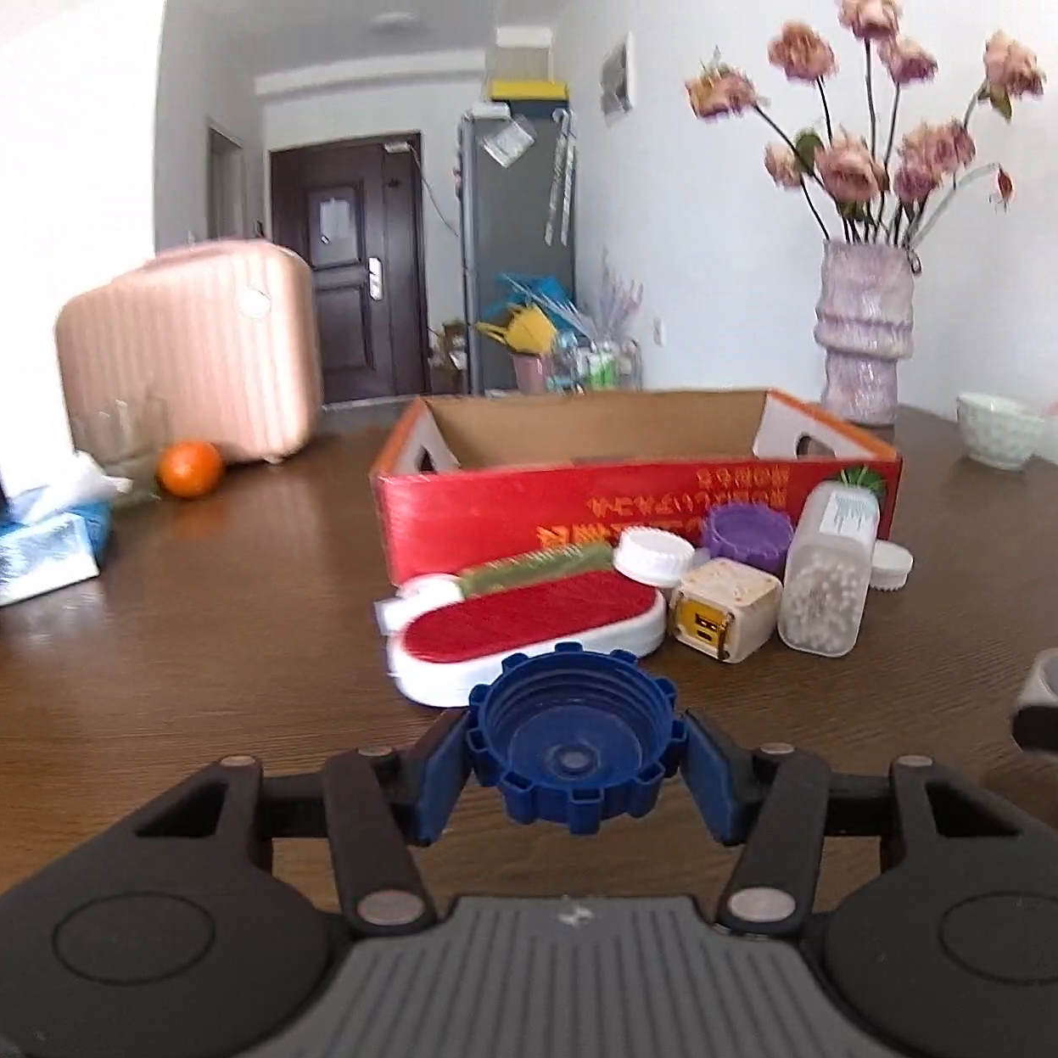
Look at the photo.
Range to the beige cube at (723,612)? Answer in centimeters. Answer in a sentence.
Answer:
Relative to the camera, the beige cube at (723,612) sits at a depth of 28.7 centimeters.
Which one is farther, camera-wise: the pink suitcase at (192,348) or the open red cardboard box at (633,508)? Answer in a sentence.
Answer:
Between the pink suitcase at (192,348) and the open red cardboard box at (633,508), the more distant from the lens is the pink suitcase.
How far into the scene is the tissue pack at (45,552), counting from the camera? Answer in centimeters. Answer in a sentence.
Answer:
The range from the camera to the tissue pack at (45,552) is 35.3 centimeters.
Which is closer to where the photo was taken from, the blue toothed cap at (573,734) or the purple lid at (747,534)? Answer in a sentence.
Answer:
Between the blue toothed cap at (573,734) and the purple lid at (747,534), the lens is nearest to the blue toothed cap.
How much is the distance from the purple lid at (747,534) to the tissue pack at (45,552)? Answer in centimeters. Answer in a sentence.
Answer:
A string stretched from the purple lid at (747,534) to the tissue pack at (45,552) would measure 49.7 centimeters.
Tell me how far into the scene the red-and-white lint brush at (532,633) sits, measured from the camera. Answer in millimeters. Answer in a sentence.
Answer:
The depth of the red-and-white lint brush at (532,633) is 272 millimeters.
